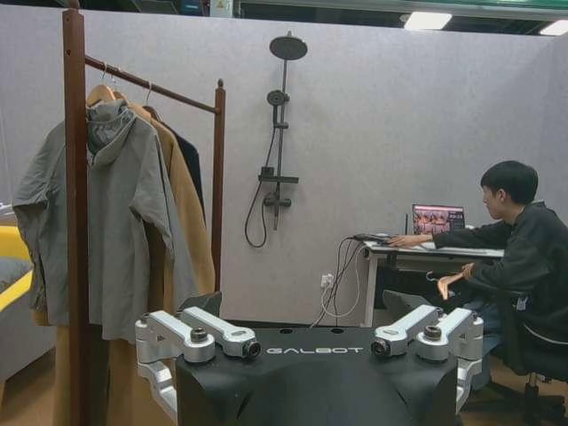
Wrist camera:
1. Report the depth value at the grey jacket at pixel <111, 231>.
About 0.97 metres
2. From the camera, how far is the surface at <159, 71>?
About 2.37 metres
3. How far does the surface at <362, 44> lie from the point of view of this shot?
About 2.34 metres
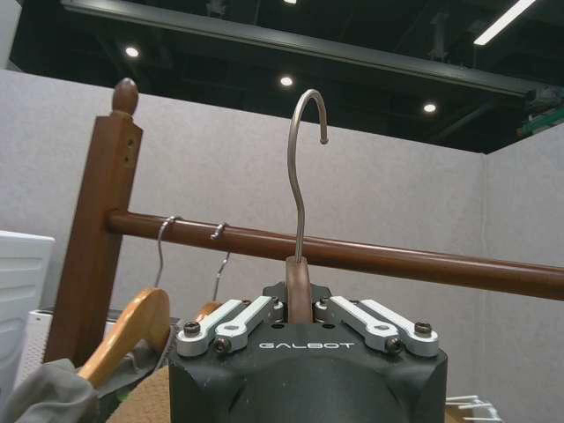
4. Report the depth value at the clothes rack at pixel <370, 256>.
About 0.29 metres
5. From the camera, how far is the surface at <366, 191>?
About 1.94 metres
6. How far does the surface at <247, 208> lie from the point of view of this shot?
About 1.88 metres
